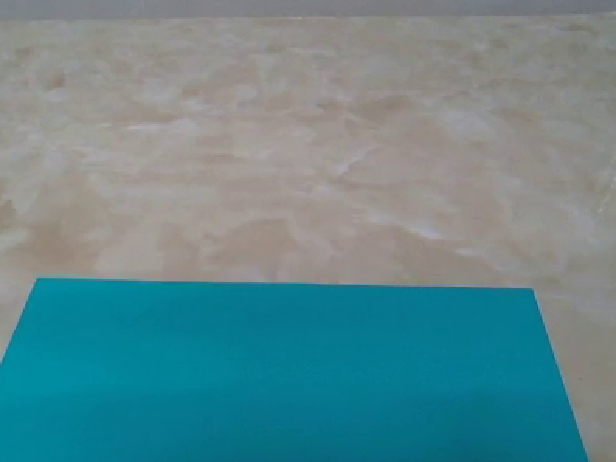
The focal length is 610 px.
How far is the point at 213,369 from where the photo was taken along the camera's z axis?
208 mm

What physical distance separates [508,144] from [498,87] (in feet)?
0.190

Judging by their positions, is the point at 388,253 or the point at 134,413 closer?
the point at 134,413

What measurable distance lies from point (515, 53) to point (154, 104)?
0.223 m

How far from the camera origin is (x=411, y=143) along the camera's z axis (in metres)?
0.313

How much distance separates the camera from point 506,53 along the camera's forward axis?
388mm

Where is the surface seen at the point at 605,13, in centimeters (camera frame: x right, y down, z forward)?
(21.8, -15.9, 45.6)

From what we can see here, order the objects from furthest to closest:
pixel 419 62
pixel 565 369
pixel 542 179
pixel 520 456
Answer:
pixel 419 62, pixel 542 179, pixel 565 369, pixel 520 456

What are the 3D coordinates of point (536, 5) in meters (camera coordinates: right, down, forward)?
(0.164, -0.162, 0.450)

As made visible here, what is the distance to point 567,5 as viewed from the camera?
1.479 ft

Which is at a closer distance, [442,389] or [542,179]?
[442,389]

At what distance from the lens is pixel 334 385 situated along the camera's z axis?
0.205m

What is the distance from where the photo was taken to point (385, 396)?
7.96 inches

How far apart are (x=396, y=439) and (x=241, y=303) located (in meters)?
0.078

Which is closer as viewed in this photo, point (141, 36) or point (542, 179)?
point (542, 179)

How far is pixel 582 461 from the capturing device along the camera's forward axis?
0.186 m

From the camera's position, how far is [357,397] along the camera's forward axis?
7.95 inches

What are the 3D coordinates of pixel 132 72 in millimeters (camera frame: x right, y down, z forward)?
(-103, -93, 362)

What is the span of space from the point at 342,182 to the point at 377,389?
11.4 cm

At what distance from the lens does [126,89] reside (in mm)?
347

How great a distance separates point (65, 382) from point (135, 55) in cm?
23.6

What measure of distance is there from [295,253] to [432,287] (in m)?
0.057

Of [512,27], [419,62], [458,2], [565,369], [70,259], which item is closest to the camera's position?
[565,369]
